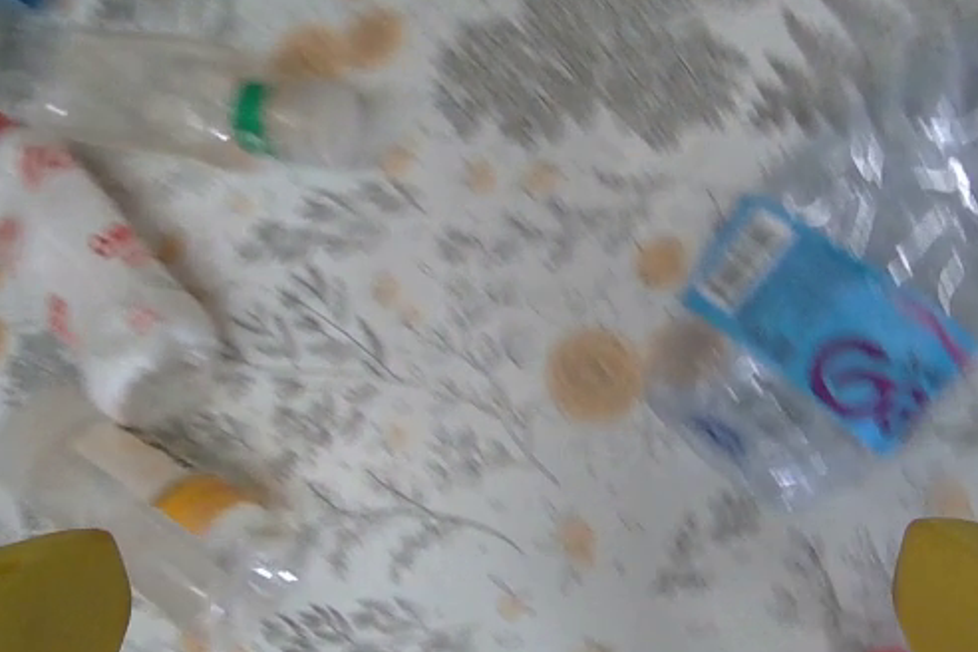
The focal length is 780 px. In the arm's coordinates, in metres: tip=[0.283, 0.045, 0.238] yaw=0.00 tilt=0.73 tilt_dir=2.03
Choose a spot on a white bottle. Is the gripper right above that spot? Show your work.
White bottle: pixel (207, 545)
Spot straight below the gripper: (719, 467)
Offset right in the picture: about -0.201 m
Offset up in the picture: about -0.030 m
Picture right, in the arm's axes = (cos(yaw), sin(yaw)) = (cos(0.00), sin(0.00)) = (1.000, 0.000)
Picture up, in the arm's axes = (-sin(yaw), cos(yaw)) = (0.000, 1.000)
Move = offset right * picture right + offset up * picture up = -0.201 * (1.000, 0.000) + (-0.030) * (0.000, 1.000) = (-0.201, -0.030) m
Target = tip + move = (0.283, 0.045) + (-0.201, -0.030) = (0.082, 0.015) m
Length of the move = sqrt((-0.201)^2 + (-0.030)^2) = 0.203 m
Lined up (within 0.02 m)? 0.203 >= 0.02, so no
